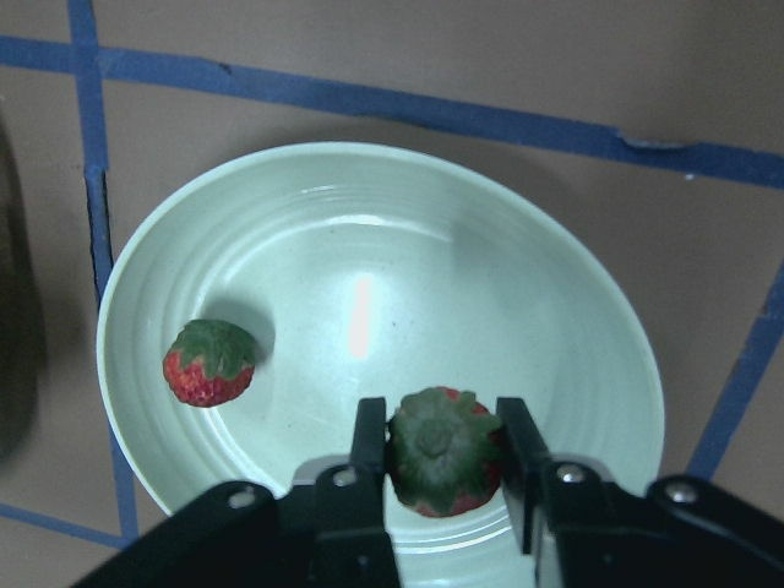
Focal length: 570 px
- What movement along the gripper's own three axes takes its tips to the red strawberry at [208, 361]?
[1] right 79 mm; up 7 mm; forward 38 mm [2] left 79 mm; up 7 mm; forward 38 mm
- [2]
